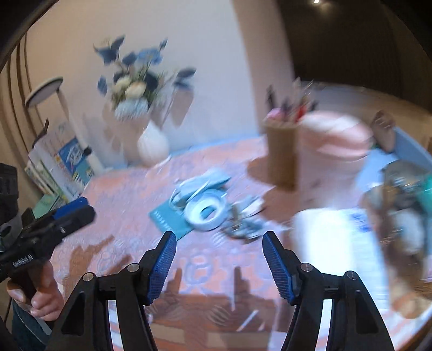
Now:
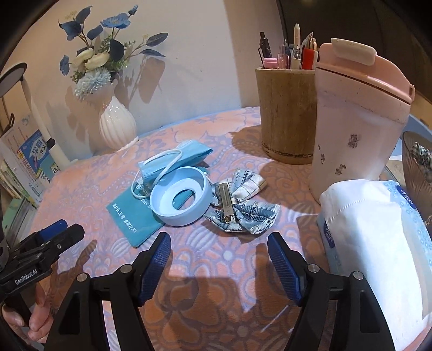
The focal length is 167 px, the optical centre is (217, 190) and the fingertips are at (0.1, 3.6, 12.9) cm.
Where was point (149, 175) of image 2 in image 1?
[186, 195]
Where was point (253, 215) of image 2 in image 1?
[254, 226]
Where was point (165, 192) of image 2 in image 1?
[196, 206]
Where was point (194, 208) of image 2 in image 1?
[215, 219]
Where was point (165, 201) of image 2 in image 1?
[195, 212]
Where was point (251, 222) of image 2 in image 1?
[252, 230]
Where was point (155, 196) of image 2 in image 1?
[188, 209]
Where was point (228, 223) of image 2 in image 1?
[237, 230]
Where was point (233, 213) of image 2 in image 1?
[241, 223]
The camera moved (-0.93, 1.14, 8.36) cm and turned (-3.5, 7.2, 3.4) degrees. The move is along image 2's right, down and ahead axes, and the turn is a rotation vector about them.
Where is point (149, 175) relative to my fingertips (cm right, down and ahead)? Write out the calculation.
Same point in image 1: (186, 195)
Lens distortion: too large to triangulate
Estimated depth ≈ 17.2 cm
Right of the camera ≈ -7.4 cm
Down from the camera ≈ -1.7 cm
Offset = (right, down, depth) - fingertips = (-7.4, -1.7, 17.2) - (0.1, 3.6, 12.9) = (-7.5, -5.3, 4.3) cm
Is that point where the fingertips would close? no
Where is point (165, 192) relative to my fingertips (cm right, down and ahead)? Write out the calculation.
Same point in image 1: (196, 206)
Lens distortion: small
Corrected for the turn = (196, 206) rotated by (3.5, -7.2, -3.4) degrees = (175, 198)
Shift in x = 175 - 165 = 10 px
Pixels from centre = 175 - 217 = -42 px
Depth = (focal length * move right - pixels from centre * move ahead) / shift = (167 * (-0.93) - (-42) * 8.36) / 10 = (-155.31 - (-351.12)) / 10 = 195.81 / 10 = 19.6 cm
Right of the camera ≈ -6.3 cm
Down from the camera ≈ 0.2 cm
Offset = (right, down, depth) - fingertips = (-6.3, 0.2, 19.6) - (0.1, 3.6, 12.9) = (-6.4, -3.4, 6.7) cm
Is that point where the fingertips would close? no
